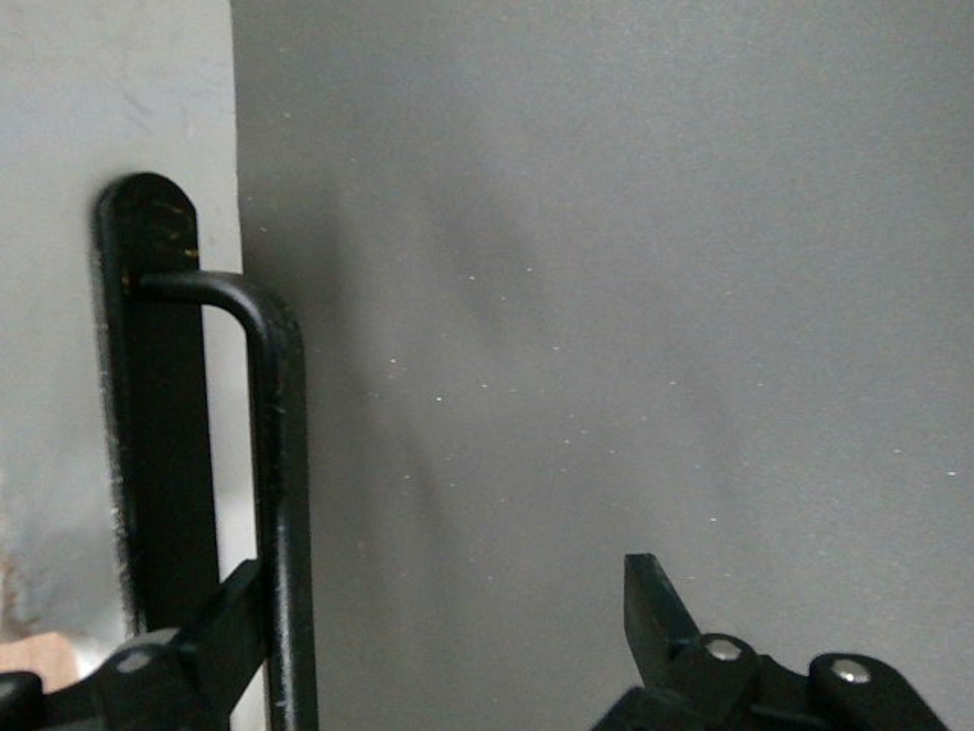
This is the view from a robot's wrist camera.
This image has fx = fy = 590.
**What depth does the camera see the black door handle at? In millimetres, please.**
Approx. 135 mm.

